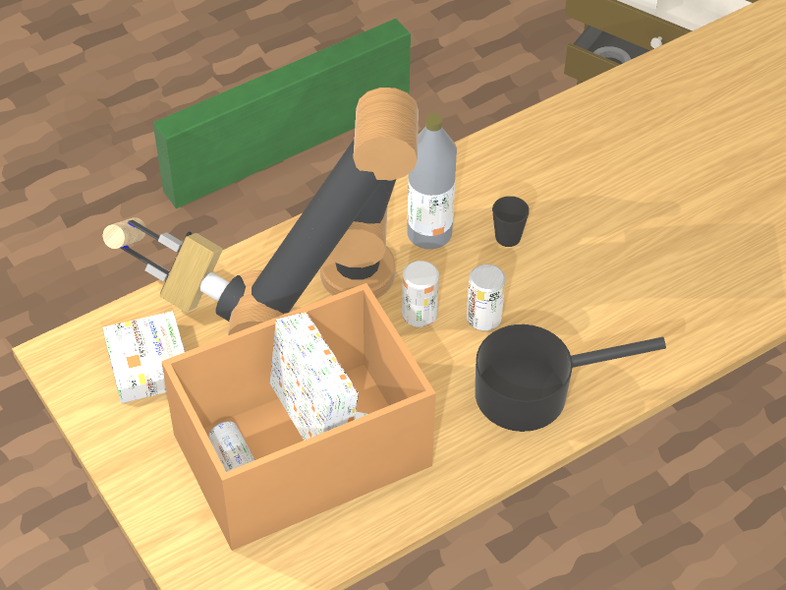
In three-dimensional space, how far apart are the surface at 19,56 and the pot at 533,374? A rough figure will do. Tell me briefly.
Estimated: 8 feet.
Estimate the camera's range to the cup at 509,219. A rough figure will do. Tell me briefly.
It's 11 feet away.
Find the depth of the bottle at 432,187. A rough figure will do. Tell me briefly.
Around 10 feet.
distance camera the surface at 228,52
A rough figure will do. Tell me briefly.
Depth: 16 feet.
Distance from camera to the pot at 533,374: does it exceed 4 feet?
Yes
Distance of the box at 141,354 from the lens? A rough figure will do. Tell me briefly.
Roughly 10 feet.
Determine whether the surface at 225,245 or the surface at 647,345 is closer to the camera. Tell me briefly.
Looks like the surface at 647,345.
